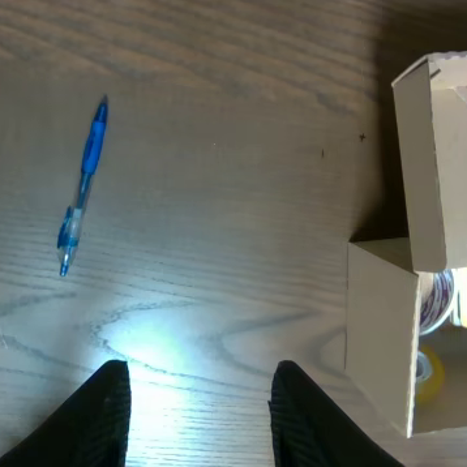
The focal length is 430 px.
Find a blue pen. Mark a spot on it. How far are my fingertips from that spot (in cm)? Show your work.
Where the fingertips would meet: at (192, 383), depth ~ 9.5 cm
Blue pen: at (71, 227), depth ~ 34.4 cm
Ahead = object depth - fingertip depth = 34.4 - 9.5 = 24.9 cm
Right of the fingertips ~ -10.1 cm
Down from the fingertips ~ -3.8 cm
Total distance = sqrt(ahead**2 + right**2 + down**2) = sqrt(24.9**2 + (-10.1)**2 + (-3.8)**2) = 27.1 cm
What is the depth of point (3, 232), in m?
0.342
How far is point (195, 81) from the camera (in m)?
0.338
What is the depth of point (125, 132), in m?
0.339
